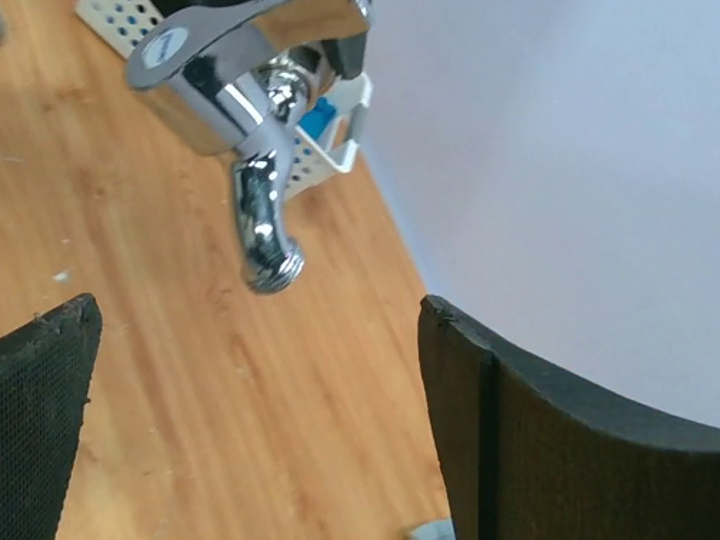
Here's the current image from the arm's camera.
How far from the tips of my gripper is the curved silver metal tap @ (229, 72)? Close to 6.1 centimeters.
